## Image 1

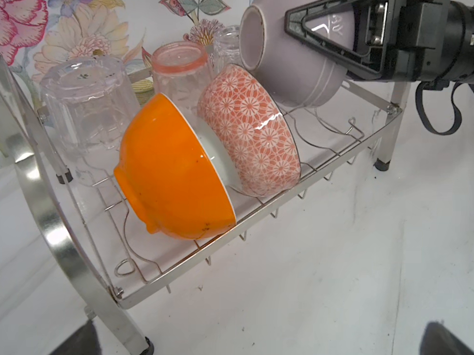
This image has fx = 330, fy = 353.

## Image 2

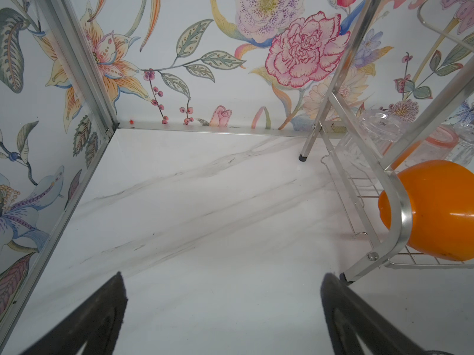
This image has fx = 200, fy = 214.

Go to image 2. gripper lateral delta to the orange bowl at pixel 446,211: 9.7 inches right
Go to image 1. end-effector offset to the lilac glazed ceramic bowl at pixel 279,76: 0.7 inches right, 0.9 inches up, 8.2 inches forward
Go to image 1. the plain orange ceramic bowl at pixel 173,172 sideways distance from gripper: 2.2 inches left
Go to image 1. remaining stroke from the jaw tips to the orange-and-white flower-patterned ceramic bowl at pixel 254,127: 6.4 inches
